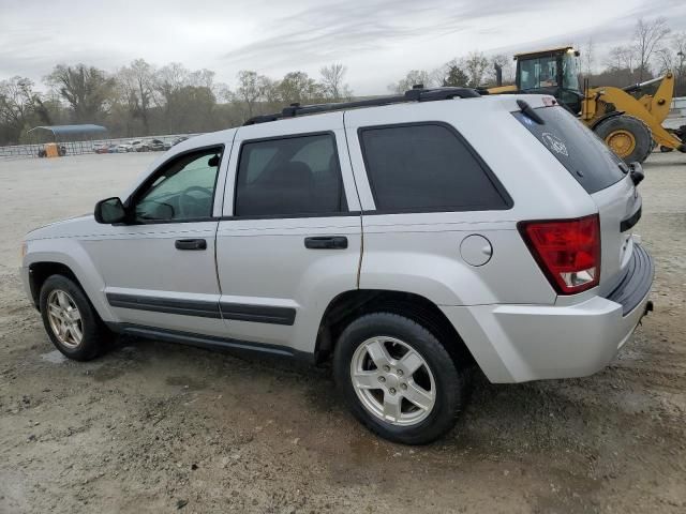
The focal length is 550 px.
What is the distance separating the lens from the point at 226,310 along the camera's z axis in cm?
340

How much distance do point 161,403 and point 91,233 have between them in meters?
1.35

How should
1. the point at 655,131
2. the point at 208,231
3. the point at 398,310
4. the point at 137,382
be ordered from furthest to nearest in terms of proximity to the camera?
the point at 655,131
the point at 137,382
the point at 208,231
the point at 398,310

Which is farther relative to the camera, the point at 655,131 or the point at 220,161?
the point at 655,131

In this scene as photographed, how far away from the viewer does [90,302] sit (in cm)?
425

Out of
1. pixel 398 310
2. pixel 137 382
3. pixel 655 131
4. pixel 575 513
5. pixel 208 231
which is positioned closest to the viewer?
pixel 575 513

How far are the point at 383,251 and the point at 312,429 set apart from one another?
122 cm

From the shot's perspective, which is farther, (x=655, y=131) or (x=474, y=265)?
(x=655, y=131)

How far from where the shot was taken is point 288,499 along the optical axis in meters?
2.65

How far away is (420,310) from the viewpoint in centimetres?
282

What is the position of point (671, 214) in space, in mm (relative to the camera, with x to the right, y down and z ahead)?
(4938, -636, 8203)

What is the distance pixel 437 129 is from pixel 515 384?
70.1 inches

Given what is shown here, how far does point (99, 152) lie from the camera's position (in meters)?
57.7

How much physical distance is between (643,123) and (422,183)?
12.6m

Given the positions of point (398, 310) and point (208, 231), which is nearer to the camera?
point (398, 310)

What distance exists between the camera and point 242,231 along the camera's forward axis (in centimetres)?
324

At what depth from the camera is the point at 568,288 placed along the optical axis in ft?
8.00

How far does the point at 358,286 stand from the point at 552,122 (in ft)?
4.39

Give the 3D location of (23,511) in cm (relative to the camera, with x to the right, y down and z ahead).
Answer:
(-159, 126, 271)

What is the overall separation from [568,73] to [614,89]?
4.02 feet

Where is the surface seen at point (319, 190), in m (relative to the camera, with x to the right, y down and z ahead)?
(-0.13, -0.37, 3.05)

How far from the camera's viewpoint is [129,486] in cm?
283

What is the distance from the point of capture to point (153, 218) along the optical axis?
376 cm
